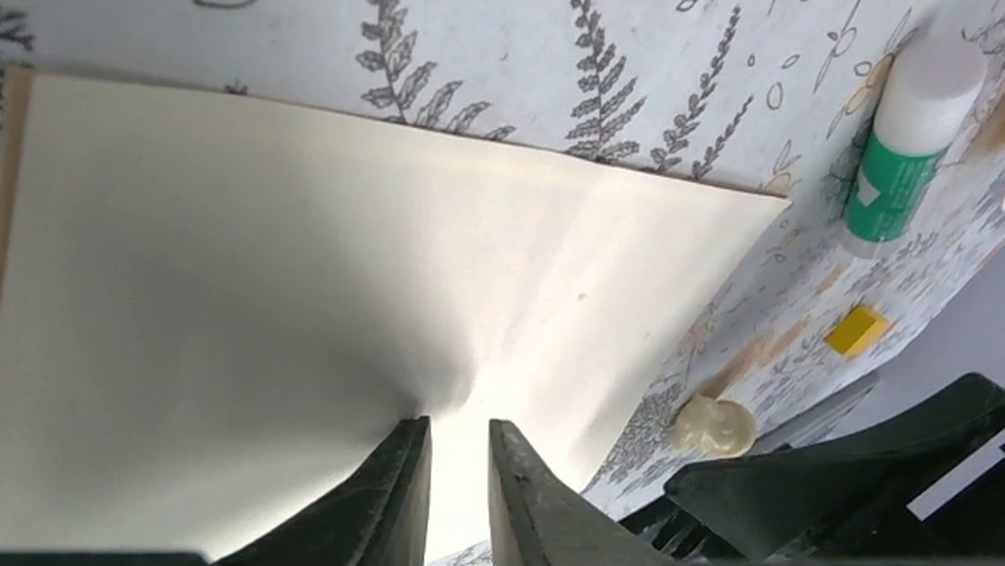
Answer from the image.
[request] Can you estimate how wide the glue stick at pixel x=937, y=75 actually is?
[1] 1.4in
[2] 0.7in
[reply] 2
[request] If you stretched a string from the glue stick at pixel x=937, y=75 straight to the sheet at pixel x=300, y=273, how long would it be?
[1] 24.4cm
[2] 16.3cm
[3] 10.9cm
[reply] 2
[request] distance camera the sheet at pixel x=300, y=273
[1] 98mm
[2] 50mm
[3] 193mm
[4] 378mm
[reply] 1
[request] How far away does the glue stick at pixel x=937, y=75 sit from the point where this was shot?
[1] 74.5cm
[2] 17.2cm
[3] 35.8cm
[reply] 2
